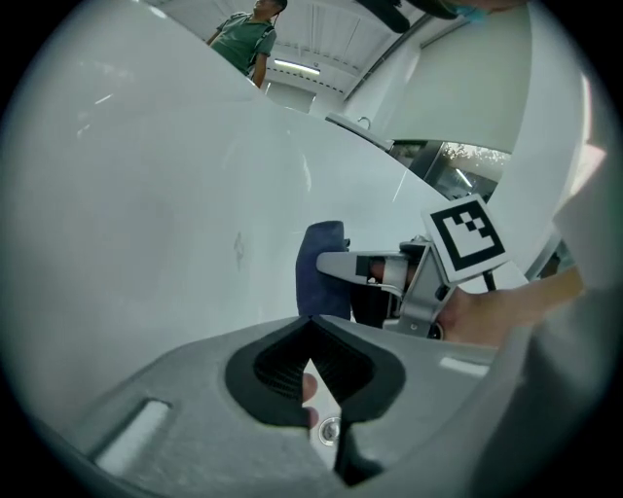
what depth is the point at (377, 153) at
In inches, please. 26.7in, roughly.
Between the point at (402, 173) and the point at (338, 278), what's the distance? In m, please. Approximately 0.735m.
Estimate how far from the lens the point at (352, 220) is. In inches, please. It's 27.2in away.
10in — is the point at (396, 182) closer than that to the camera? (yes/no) no
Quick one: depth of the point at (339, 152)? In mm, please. Maybe 662mm.
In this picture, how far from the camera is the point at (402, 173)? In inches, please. It's 24.2in away.
